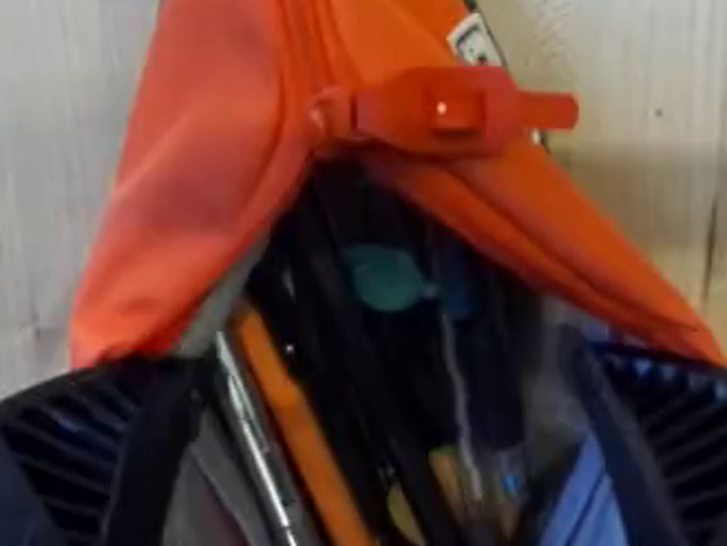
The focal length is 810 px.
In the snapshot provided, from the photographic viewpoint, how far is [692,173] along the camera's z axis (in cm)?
24.2

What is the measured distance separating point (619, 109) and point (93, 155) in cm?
15.9

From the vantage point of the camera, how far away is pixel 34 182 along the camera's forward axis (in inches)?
9.94

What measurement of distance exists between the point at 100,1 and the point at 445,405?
0.15 meters

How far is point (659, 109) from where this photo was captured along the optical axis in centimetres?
24.0

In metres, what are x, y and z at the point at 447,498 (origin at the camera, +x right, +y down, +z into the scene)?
(0.024, 0.065, 0.230)

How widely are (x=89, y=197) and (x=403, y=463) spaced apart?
125 mm

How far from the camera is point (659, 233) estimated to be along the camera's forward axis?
24.6cm

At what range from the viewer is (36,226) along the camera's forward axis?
0.26 metres

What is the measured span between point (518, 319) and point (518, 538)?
0.06m

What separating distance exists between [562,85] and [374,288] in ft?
0.27

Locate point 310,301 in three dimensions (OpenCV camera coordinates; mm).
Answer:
(-15, 8, 230)

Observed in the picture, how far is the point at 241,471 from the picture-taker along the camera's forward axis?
23.0 cm

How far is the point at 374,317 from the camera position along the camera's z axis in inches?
9.04

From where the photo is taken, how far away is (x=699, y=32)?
9.28 inches

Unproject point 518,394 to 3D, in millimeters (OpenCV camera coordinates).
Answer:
(44, 35, 227)

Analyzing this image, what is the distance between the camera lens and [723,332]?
0.821 feet

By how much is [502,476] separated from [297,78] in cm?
12.3

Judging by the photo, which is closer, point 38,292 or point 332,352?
point 332,352
